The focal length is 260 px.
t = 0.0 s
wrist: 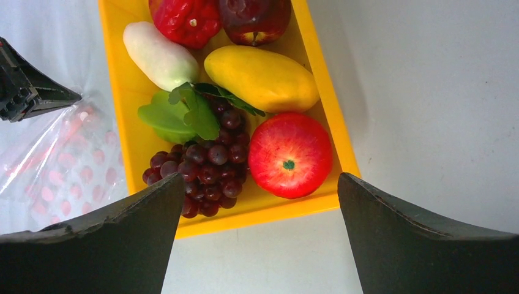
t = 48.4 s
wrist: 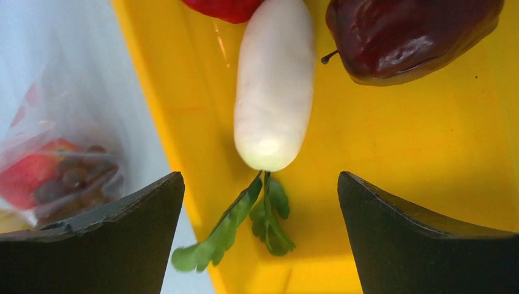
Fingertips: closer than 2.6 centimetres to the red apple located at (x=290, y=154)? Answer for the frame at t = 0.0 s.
no
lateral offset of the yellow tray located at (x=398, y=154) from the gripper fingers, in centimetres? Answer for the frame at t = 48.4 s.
right 10.7 centimetres
